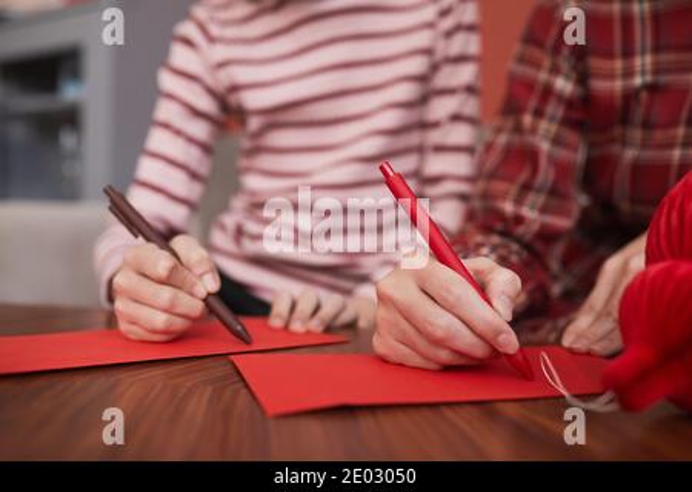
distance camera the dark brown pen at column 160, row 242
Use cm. 62.9 cm
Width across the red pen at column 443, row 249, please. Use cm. 1.0 cm
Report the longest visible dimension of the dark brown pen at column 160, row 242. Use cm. 13.0 cm
